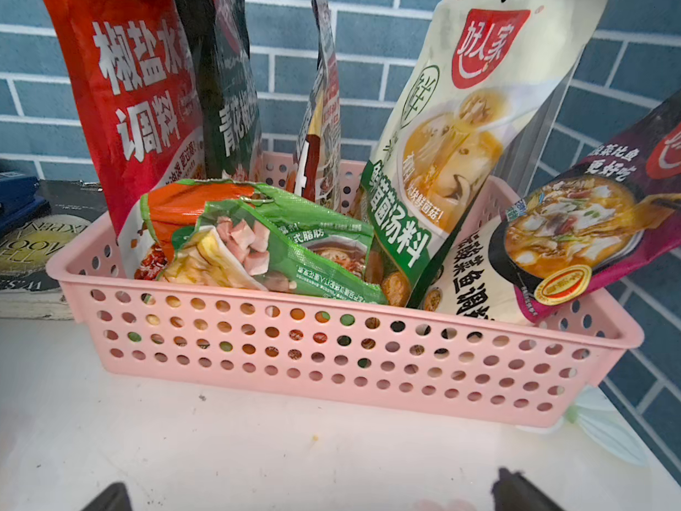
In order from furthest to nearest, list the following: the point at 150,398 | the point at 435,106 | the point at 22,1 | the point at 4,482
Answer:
the point at 22,1 → the point at 435,106 → the point at 150,398 → the point at 4,482

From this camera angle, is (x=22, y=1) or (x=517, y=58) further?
(x=22, y=1)

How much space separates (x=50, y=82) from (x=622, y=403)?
64.2cm

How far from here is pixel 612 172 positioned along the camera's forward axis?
28.8cm

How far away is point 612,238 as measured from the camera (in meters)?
0.231

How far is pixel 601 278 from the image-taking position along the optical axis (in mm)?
211

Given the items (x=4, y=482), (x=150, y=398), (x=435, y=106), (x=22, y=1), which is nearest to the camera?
(x=4, y=482)

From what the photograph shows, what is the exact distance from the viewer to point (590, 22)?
190 millimetres

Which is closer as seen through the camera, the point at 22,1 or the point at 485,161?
the point at 485,161

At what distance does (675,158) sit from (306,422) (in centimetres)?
26.6

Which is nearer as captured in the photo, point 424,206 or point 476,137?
point 476,137

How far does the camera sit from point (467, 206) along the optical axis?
0.717 ft

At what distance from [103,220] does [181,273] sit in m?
0.091

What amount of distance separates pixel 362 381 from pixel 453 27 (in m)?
0.255

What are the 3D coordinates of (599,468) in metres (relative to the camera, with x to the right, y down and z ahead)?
(0.162, 0.126, 0.243)

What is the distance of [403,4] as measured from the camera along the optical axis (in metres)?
0.411

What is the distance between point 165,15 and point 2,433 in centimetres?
26.4

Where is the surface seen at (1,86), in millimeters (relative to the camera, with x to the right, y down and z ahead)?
(-370, -171, 382)

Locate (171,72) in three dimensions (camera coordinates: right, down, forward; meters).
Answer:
(-0.115, -0.114, 0.248)

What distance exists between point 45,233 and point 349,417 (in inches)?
13.34

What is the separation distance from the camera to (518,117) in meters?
0.206

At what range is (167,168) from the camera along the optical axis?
235 millimetres

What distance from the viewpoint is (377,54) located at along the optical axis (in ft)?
1.409
